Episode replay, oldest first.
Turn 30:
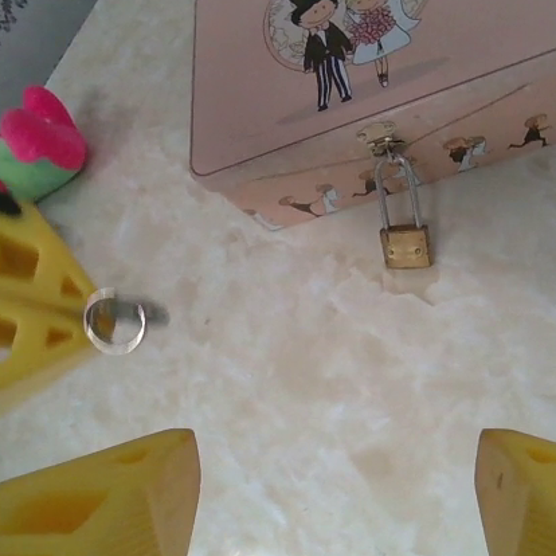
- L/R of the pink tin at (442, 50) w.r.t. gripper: Right
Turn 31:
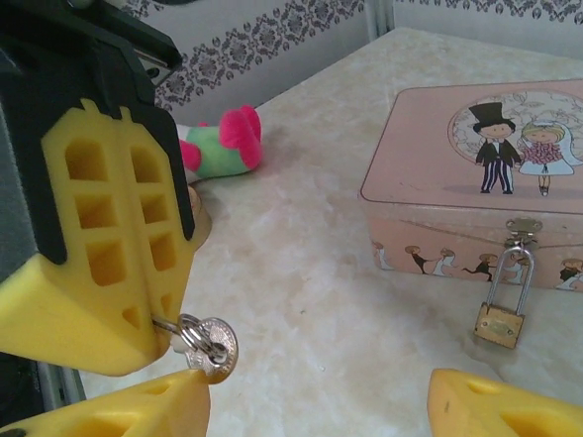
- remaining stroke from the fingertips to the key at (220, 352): 6 millimeters
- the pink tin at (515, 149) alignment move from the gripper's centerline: Right by 157 millimeters; up by 6 millimeters
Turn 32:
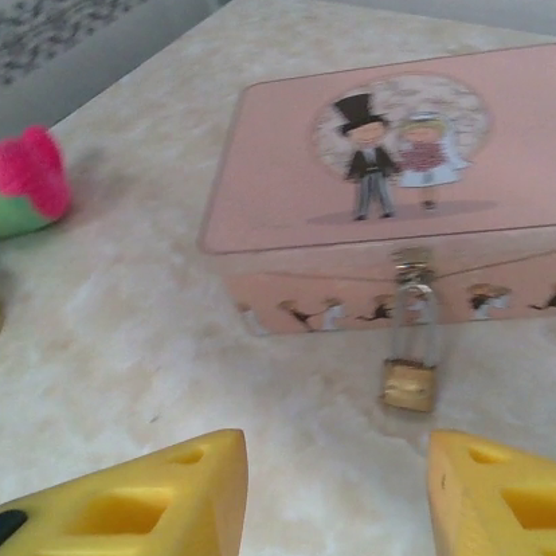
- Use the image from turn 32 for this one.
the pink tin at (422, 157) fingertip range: 250 millimeters
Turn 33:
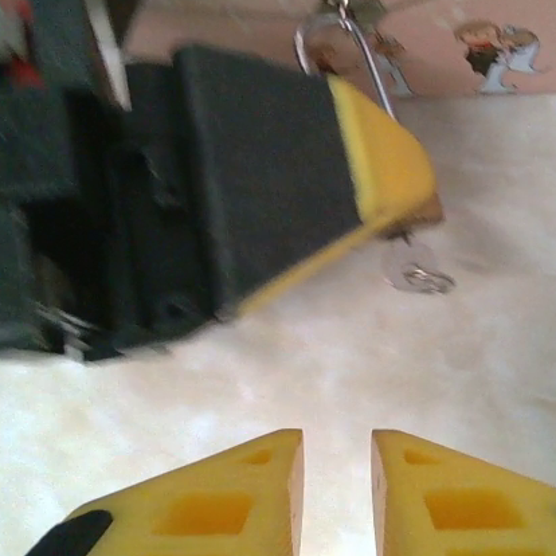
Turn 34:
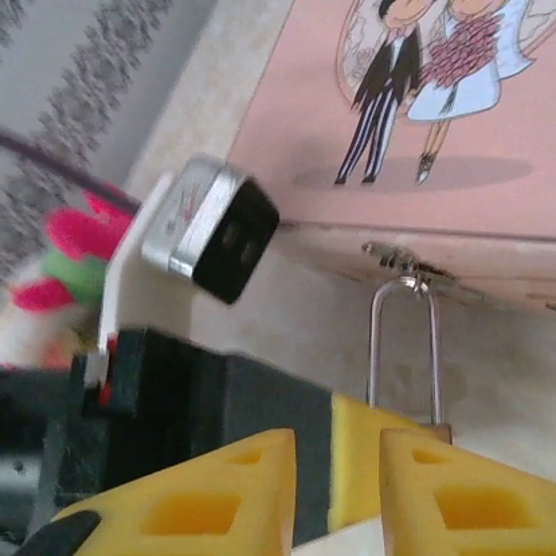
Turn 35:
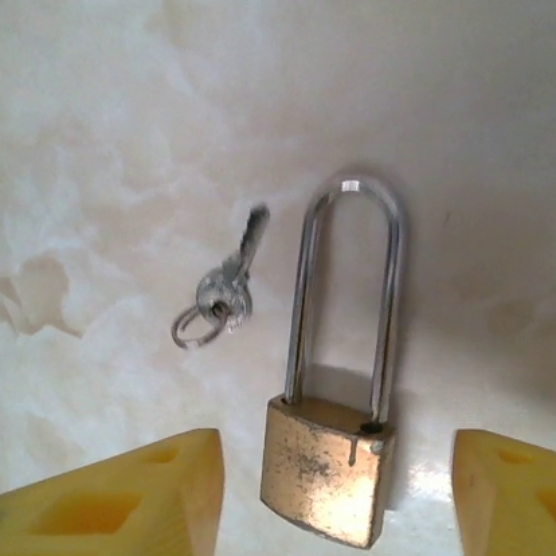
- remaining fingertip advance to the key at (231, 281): 51 millimeters
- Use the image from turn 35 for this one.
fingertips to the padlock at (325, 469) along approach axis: 14 millimeters
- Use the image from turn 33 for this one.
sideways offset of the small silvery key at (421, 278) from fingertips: Right by 30 millimeters
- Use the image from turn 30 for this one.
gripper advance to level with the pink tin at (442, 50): 239 millimeters
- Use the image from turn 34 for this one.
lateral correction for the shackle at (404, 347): Right by 33 millimeters
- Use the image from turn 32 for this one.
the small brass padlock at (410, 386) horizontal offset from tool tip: Right by 43 millimeters
